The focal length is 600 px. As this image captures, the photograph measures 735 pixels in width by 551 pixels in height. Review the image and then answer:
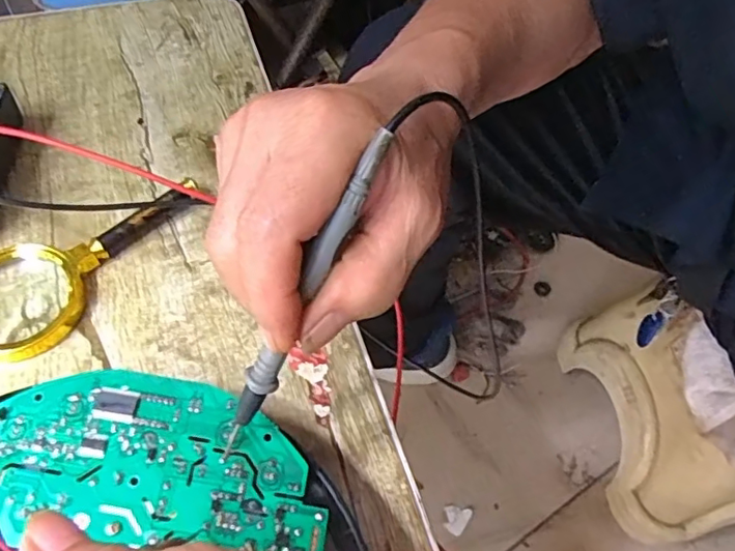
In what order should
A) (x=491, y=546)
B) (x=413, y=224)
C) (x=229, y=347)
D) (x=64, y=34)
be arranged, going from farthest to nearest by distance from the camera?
(x=491, y=546)
(x=64, y=34)
(x=229, y=347)
(x=413, y=224)

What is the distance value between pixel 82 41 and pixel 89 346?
27.8 cm

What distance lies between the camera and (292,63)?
0.861 metres

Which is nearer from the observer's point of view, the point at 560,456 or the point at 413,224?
the point at 413,224

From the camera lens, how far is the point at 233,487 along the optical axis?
0.806 ft

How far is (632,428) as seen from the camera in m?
0.722

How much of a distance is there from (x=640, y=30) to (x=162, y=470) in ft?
1.148

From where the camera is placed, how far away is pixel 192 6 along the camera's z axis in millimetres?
497

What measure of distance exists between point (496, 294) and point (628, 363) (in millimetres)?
238

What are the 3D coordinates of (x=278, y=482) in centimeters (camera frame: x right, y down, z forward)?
(-3.7, 8.5, 24.9)

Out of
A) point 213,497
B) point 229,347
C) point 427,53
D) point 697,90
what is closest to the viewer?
point 213,497

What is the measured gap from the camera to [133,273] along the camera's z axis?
341 mm

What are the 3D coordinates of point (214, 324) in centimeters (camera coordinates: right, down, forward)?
(-8.5, 2.7, 32.6)

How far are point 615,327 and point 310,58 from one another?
1.835ft

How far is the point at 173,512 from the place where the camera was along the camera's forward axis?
0.239 meters

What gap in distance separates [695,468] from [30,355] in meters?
0.653

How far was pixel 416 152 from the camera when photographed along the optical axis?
0.223 m

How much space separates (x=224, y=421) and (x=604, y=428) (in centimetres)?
69.9

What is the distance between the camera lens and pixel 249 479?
9.75 inches

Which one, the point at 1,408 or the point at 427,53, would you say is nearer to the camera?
the point at 1,408

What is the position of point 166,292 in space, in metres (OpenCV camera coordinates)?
(-0.115, 0.010, 0.335)

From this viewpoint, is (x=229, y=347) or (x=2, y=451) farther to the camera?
(x=229, y=347)

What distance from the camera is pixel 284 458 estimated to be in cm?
25.2
